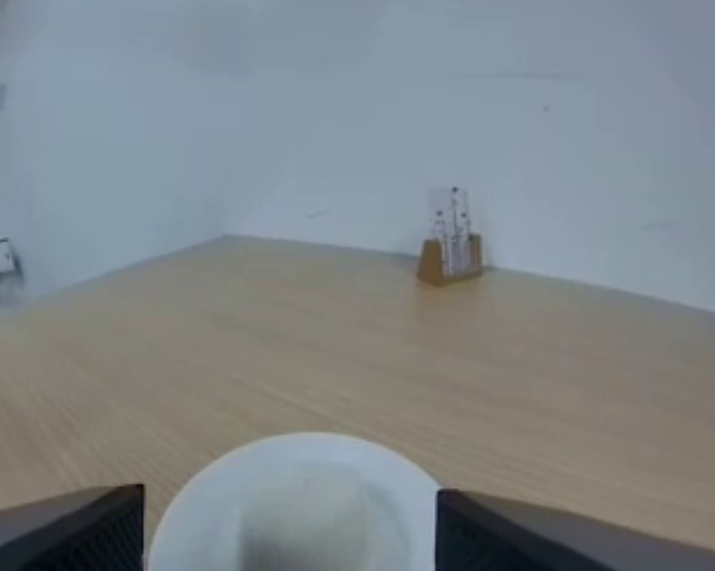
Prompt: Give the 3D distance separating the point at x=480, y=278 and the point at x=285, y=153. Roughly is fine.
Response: 423 mm.

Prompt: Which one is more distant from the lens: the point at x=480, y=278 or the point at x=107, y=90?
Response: The point at x=107, y=90.

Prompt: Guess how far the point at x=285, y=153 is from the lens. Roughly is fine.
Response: 662 mm.

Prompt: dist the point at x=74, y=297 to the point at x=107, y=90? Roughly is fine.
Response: 785 mm.

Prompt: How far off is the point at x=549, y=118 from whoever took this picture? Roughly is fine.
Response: 460 mm.

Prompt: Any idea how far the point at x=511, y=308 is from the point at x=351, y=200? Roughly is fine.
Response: 342 mm.

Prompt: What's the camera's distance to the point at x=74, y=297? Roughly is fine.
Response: 440 mm.

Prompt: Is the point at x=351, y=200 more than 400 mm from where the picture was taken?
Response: Yes.

